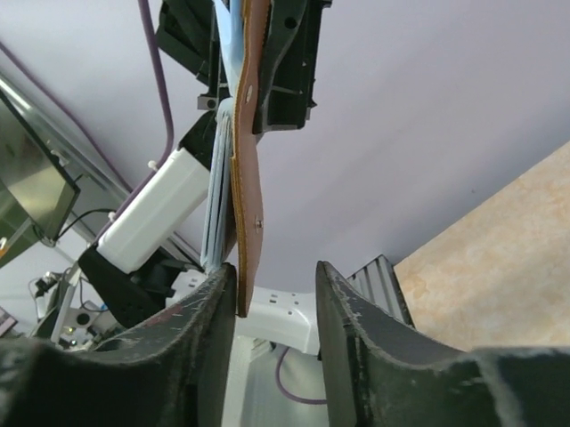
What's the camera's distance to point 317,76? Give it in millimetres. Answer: 664 millimetres.
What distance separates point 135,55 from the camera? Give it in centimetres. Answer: 67.3 centimetres.
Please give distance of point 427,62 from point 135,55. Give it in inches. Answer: 19.7 inches.
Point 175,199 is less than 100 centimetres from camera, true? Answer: Yep.
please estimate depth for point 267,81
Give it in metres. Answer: 0.202 metres.
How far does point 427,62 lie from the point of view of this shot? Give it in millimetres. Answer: 640 millimetres.
